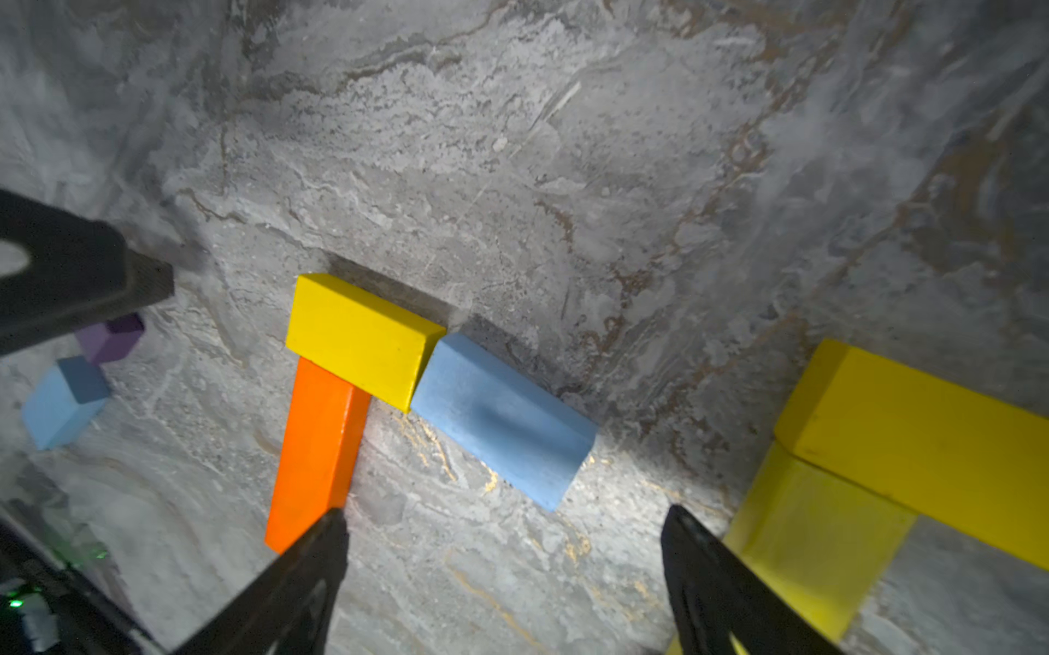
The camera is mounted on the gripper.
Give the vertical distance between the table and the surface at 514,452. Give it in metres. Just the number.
0.017
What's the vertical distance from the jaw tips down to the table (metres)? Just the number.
0.043
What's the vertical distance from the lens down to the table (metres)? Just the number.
0.127
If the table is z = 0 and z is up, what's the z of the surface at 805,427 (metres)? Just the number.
0.016
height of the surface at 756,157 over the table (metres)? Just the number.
0.000
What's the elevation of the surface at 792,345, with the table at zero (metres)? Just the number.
0.000
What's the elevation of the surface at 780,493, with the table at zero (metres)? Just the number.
0.016
